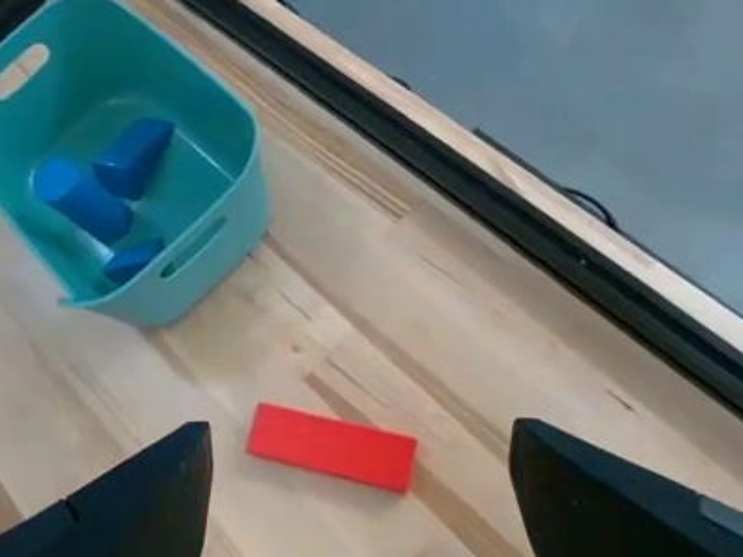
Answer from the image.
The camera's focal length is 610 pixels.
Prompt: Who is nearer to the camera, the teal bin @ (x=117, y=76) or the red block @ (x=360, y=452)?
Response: The red block is the nearer one.

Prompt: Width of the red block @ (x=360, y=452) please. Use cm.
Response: Around 2.8 cm, I'd say.

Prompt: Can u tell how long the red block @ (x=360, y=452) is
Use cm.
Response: Roughly 8.9 cm.

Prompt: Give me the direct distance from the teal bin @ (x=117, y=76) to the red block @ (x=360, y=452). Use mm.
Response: I get 320 mm.

